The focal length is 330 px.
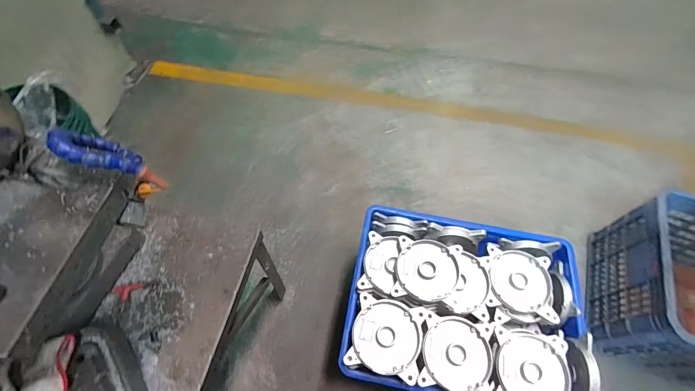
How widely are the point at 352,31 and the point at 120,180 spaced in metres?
1.70

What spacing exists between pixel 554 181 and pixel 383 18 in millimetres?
1202

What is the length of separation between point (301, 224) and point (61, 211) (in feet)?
3.02

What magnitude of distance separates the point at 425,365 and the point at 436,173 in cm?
82.6

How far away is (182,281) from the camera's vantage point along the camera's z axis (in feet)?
2.08

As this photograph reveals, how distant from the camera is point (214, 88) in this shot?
1542 mm

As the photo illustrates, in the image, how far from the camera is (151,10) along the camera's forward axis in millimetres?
1941

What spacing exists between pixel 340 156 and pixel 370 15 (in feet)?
3.04

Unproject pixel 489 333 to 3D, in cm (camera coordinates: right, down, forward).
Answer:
(31.4, 30.4, 73.3)

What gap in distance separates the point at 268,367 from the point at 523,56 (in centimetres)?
194.6

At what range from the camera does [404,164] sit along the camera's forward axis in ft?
4.55

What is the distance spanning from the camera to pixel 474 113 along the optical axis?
153.5 centimetres

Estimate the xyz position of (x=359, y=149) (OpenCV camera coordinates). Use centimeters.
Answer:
(4.9, -19.1, 139.2)

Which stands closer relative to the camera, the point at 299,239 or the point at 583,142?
the point at 299,239

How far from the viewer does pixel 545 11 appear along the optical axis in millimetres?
1726

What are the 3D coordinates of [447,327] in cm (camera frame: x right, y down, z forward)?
(21.8, 28.9, 72.8)

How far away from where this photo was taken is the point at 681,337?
2.532 feet

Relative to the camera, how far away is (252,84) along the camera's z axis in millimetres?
1582

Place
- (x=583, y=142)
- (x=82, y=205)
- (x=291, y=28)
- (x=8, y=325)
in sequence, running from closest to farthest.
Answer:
(x=8, y=325), (x=82, y=205), (x=583, y=142), (x=291, y=28)

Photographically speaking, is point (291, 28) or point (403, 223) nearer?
point (403, 223)

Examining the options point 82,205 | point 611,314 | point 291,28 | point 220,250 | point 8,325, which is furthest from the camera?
point 291,28

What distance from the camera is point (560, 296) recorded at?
0.82 metres
